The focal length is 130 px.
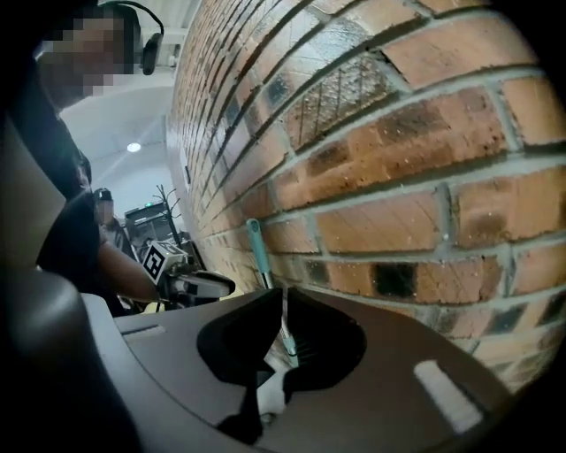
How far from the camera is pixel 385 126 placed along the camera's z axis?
7.3cm

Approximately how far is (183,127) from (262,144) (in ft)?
2.51

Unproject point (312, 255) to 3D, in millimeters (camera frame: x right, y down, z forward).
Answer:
(38, 42, 175)

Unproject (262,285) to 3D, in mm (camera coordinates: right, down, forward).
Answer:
(-61, 169, 347)

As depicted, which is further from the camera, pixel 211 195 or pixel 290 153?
pixel 211 195

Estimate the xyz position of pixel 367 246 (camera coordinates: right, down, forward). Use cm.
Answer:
(8.1, 2.2, 11.8)

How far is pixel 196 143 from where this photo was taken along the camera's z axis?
15.77 inches

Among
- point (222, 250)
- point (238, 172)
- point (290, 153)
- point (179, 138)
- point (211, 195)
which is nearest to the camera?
point (290, 153)

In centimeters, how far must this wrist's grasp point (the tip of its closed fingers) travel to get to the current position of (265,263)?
12.9

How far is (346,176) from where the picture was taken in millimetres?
111

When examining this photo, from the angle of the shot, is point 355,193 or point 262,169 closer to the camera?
point 355,193

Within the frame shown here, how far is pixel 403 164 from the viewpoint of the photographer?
0.07 m

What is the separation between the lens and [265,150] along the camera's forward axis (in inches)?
6.69

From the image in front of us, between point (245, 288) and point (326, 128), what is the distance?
0.58m

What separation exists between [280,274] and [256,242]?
0.08 m

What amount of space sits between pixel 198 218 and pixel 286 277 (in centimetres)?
84.0

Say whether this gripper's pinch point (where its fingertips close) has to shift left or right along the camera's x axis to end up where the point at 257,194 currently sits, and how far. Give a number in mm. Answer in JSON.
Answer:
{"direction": "left", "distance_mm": 37}

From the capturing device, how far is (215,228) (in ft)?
1.70

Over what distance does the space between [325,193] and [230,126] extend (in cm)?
22.7

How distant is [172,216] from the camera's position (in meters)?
1.20

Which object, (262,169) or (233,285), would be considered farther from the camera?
(233,285)

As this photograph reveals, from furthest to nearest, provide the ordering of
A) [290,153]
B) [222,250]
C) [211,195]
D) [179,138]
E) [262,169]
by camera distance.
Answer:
[179,138] > [222,250] > [211,195] > [262,169] > [290,153]

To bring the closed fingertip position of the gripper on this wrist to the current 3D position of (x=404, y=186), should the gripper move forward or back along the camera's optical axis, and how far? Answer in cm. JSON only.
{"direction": "back", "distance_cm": 2.7}

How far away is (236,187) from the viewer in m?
0.26

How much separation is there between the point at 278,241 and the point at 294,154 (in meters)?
0.14

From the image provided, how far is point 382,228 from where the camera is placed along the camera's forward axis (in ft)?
0.34

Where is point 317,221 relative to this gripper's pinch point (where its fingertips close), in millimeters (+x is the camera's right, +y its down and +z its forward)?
(45, -56, 45)
